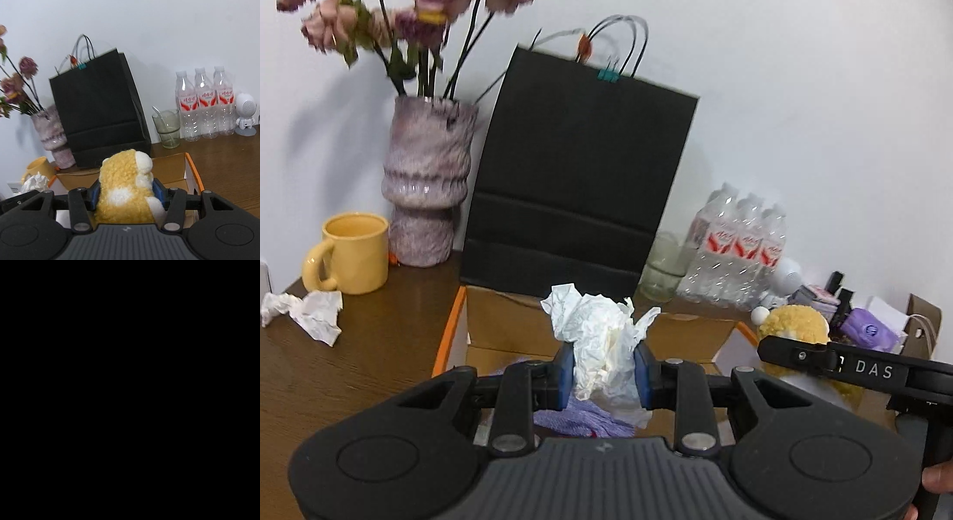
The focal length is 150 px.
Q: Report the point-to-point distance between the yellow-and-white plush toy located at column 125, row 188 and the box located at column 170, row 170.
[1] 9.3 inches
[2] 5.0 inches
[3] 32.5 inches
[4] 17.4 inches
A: [1] 9.3 inches
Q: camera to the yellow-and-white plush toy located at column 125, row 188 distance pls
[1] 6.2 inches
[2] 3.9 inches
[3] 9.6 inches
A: [2] 3.9 inches
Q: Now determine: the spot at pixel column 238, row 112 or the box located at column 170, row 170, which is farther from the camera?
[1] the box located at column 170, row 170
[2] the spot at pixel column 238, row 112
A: [2] the spot at pixel column 238, row 112
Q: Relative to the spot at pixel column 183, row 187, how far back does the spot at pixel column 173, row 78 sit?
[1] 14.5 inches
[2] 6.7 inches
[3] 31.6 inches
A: [2] 6.7 inches
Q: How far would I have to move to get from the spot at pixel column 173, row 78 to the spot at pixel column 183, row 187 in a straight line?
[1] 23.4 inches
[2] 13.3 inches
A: [2] 13.3 inches
